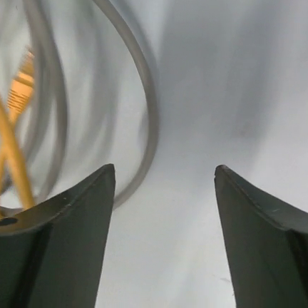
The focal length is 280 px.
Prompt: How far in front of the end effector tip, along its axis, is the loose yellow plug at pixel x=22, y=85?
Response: The loose yellow plug at pixel x=22, y=85 is 6.2 cm ahead.

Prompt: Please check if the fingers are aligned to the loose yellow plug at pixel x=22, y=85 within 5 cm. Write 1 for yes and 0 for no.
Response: 0

